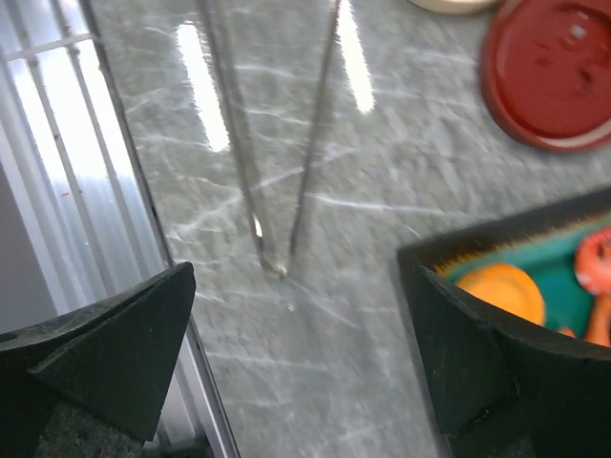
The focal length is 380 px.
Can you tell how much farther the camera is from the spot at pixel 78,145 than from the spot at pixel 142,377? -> 6 inches
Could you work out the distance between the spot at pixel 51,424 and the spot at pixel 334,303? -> 9 inches
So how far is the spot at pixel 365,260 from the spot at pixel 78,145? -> 9 inches
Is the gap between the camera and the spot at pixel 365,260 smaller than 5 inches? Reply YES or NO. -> NO
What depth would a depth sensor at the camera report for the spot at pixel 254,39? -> 10 inches
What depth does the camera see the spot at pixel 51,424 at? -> 3 inches
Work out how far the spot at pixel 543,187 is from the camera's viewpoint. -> 10 inches
